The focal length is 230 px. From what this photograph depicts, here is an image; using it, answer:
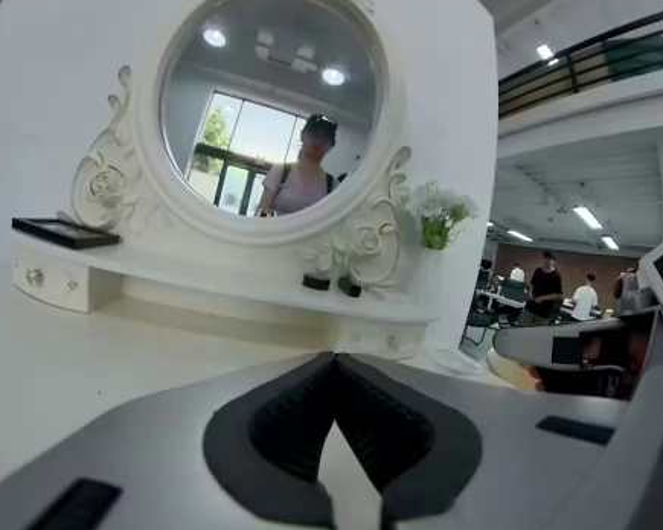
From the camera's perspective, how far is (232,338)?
0.334 meters

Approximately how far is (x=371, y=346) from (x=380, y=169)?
0.332 m

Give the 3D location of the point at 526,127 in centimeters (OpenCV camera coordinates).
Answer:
(258.9, -175.2, 216.6)

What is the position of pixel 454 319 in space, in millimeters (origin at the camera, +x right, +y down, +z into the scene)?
(362, 164, 630)

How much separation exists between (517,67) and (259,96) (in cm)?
391.8

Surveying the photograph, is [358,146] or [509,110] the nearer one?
[358,146]

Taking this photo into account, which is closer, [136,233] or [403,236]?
[136,233]

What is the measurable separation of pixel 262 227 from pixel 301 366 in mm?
322

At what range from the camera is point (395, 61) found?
39.6cm

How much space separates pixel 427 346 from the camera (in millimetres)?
469

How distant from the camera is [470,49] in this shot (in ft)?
1.655

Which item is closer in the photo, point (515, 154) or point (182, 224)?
point (182, 224)

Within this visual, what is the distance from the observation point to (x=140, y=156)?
296 millimetres

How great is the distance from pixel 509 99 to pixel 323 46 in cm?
380.3

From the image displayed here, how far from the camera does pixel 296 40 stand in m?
0.358

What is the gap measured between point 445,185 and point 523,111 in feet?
10.963

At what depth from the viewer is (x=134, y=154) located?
295 mm

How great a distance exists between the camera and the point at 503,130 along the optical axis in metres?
2.493

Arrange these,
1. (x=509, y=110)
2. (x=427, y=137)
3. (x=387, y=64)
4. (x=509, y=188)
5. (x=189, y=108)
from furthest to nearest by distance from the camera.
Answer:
(x=509, y=188)
(x=509, y=110)
(x=427, y=137)
(x=387, y=64)
(x=189, y=108)

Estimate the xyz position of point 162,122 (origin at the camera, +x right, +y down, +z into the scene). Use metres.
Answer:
(-0.303, -0.247, 0.308)

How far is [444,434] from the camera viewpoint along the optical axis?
0.169 ft

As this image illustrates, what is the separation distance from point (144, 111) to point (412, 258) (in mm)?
609

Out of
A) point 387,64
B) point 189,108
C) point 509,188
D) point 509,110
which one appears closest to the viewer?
point 189,108
